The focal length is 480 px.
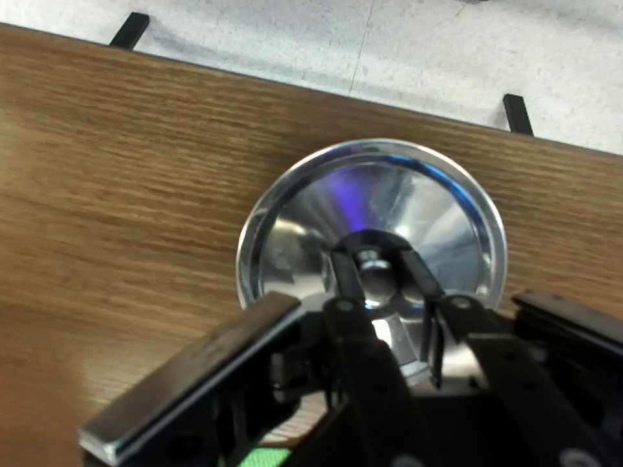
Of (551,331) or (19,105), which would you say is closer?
(551,331)

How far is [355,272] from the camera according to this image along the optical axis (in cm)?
15.4

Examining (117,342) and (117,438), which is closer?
(117,438)

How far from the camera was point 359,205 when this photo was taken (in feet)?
0.565

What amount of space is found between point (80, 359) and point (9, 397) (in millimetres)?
39

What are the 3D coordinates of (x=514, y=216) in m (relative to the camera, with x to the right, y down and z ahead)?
(0.078, -0.006, 0.185)

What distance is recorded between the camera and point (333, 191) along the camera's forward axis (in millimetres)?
171

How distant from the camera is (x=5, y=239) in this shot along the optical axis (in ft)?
0.615

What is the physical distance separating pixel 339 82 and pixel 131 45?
0.358 m

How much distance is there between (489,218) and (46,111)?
168 millimetres

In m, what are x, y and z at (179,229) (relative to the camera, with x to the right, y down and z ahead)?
(-0.052, -0.002, 0.186)

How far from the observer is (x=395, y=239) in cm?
17.4

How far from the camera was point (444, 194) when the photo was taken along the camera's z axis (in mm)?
172

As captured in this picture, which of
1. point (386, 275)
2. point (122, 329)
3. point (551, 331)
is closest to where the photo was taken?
point (551, 331)

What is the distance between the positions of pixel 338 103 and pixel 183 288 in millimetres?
96

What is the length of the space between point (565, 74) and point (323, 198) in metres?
0.853

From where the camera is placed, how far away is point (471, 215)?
0.175 m

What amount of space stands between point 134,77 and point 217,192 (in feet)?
0.167

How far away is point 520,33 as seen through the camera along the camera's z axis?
0.830 m

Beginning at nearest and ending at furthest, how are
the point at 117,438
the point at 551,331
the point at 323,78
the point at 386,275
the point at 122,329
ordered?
the point at 117,438 < the point at 551,331 < the point at 386,275 < the point at 122,329 < the point at 323,78

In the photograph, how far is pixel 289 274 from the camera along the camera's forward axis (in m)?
0.181

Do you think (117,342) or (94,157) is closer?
(94,157)

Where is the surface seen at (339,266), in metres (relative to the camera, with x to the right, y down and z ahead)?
(0.009, 0.011, 0.158)
